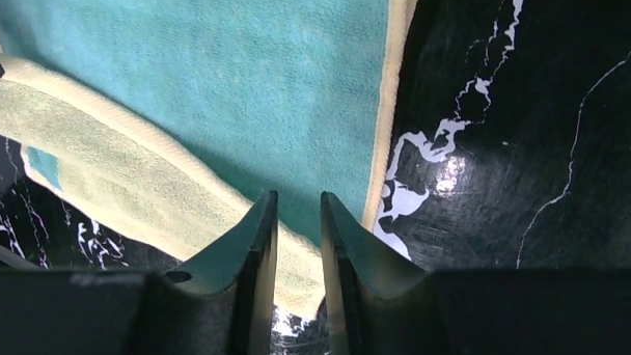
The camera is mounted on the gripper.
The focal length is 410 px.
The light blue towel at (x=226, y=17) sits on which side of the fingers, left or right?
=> left
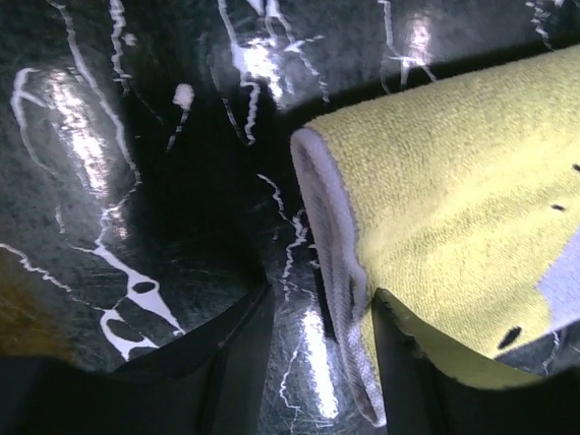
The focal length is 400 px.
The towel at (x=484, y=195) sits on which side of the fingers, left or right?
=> right
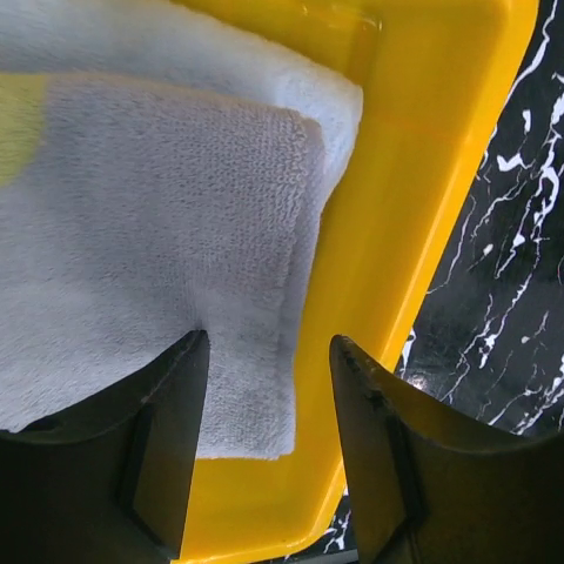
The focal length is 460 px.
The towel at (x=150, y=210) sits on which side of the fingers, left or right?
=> left
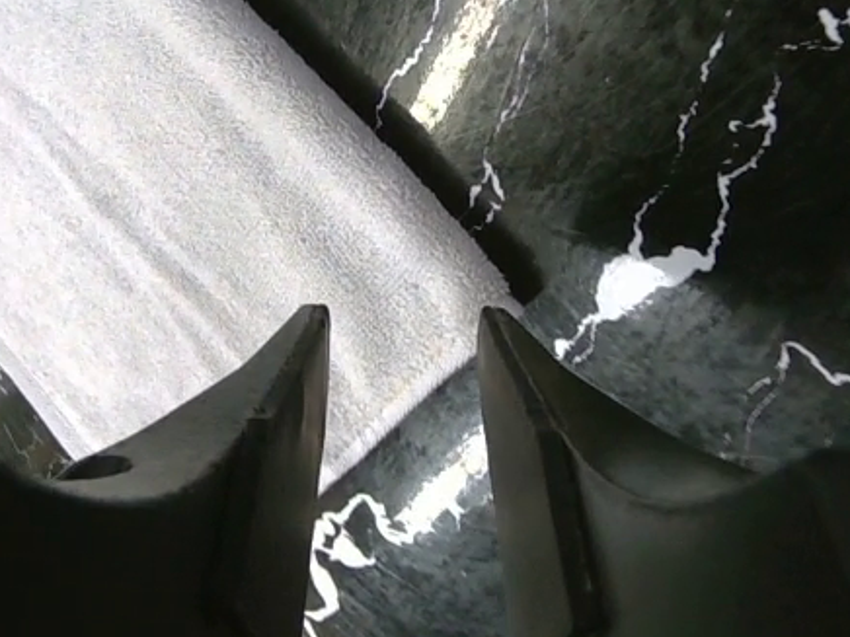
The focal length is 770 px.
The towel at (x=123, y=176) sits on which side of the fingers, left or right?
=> left
